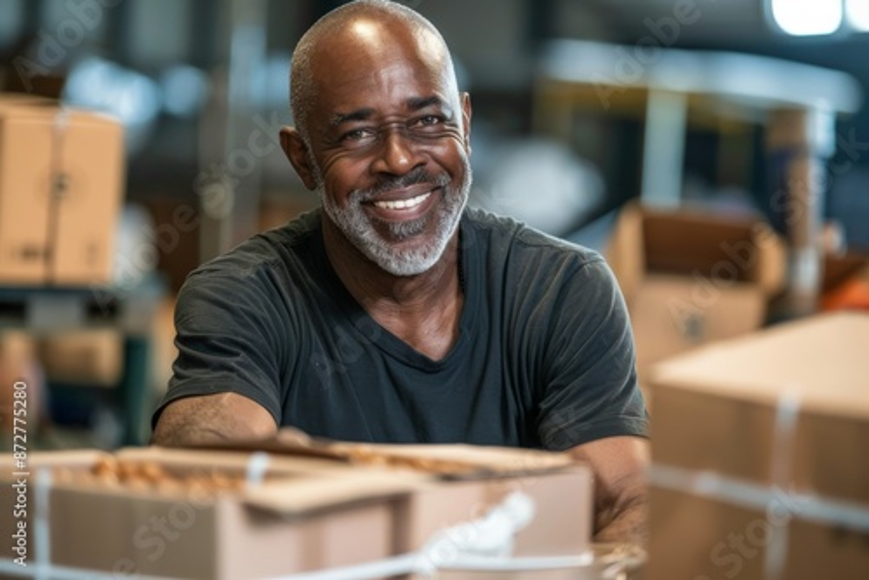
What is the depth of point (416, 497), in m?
1.37
